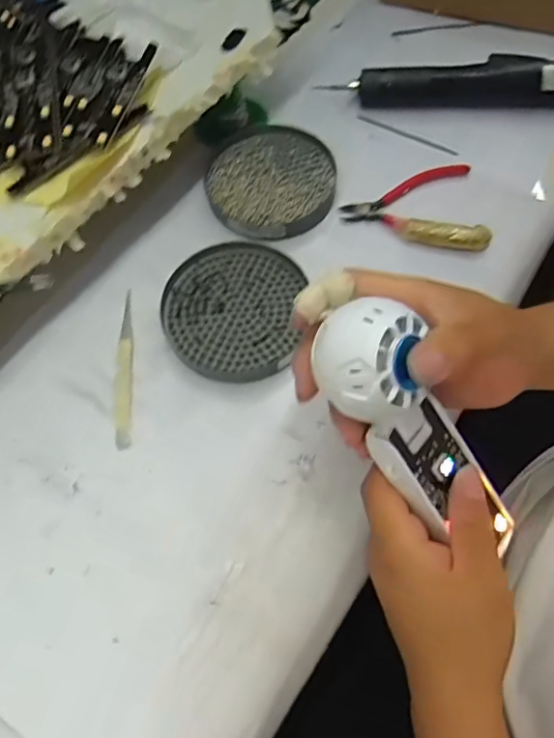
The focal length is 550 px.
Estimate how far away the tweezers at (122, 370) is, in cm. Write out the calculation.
Edge pixels: (126, 293), (122, 450)
Actual size across the view ≈ 11.8 cm
Apparent size = √((126 - 122)² + (450 - 293)²) = 157 px
Depth = focal length · actual size / apparent size = 550 · 11.8 / 157 = 41.3 cm
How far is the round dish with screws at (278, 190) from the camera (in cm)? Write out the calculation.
Edge pixels: (204, 183), (336, 183)
Actual size across the view ≈ 11.6 cm
Apparent size = 336 - 204 = 132 px
Depth = focal length · actual size / apparent size = 550 · 11.6 / 132 = 48.3 cm
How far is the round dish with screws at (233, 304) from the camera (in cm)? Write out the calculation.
Edge pixels: (165, 284), (307, 284)
Actual size across the view ≈ 11.0 cm
Apparent size = 307 - 165 = 142 px
Depth = focal length · actual size / apparent size = 550 · 11.0 / 142 = 42.6 cm
